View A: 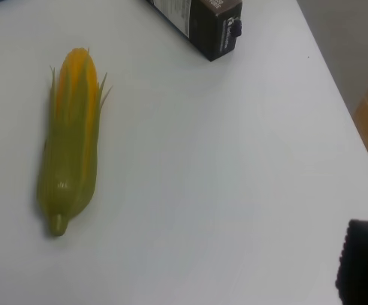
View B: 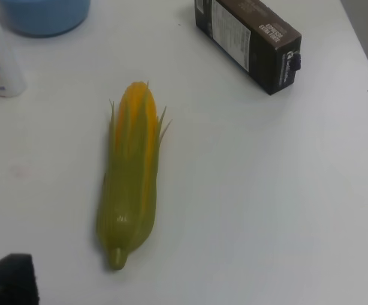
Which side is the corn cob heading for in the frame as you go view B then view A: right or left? left
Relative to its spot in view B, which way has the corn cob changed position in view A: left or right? left
